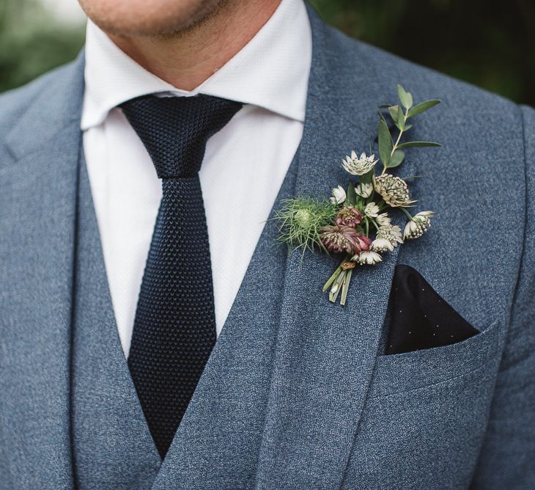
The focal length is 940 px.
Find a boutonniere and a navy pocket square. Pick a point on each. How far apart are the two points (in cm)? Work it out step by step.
Boutonniere: pixel (361, 202), depth ≈ 63.6 cm
Navy pocket square: pixel (421, 315), depth ≈ 62.3 cm
Gap in the image plane ≈ 8.4 cm
Depth gap = 63.6 - 62.3 = 1.3 cm
Distance = √(gap in the image plane² + depth gap²) = √(8.4² + 1.3²) = 8.5 cm
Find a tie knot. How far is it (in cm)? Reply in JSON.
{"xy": [177, 128], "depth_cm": 66.1}
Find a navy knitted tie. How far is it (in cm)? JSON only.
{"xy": [174, 260], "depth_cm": 65.1}
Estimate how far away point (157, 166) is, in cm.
66.3
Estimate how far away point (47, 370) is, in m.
0.639
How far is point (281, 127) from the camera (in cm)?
67.7
